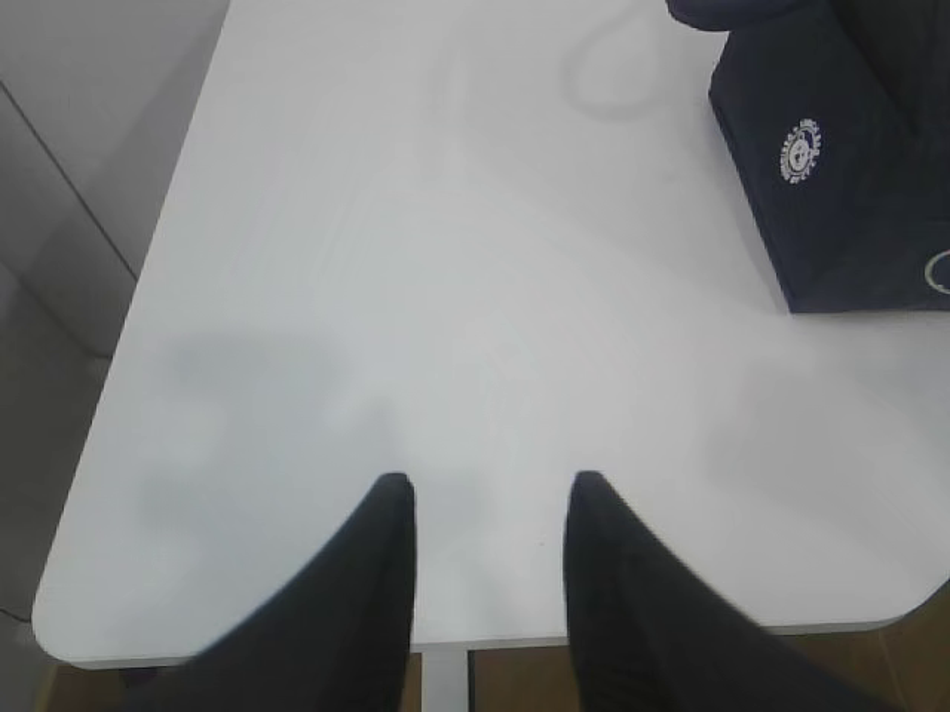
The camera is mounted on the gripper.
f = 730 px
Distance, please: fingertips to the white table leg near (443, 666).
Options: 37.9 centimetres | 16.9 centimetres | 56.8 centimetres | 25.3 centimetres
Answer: 25.3 centimetres
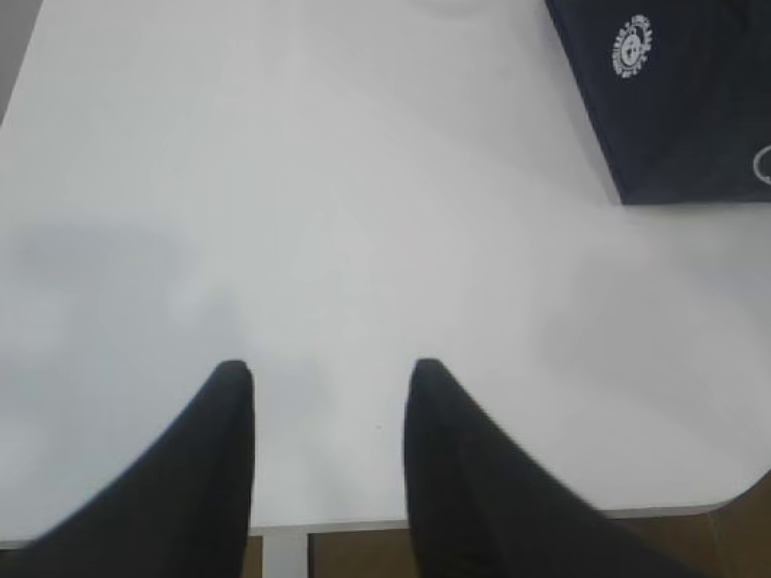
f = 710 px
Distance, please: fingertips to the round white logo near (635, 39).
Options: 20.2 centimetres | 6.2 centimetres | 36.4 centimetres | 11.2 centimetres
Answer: 36.4 centimetres
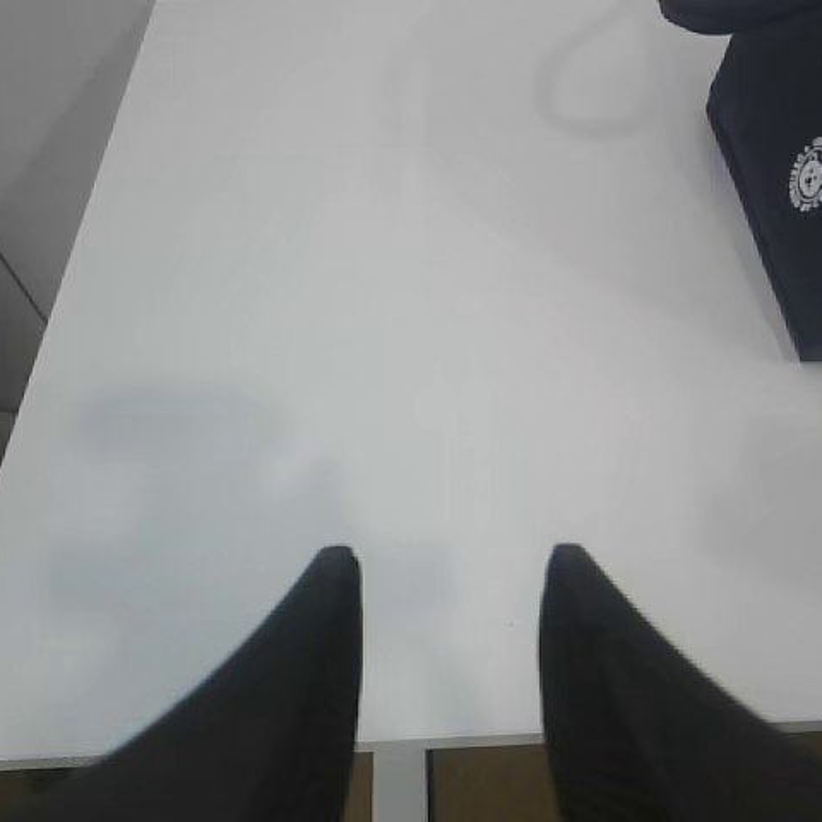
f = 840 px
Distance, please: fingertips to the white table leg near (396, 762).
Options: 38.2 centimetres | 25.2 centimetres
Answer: 25.2 centimetres
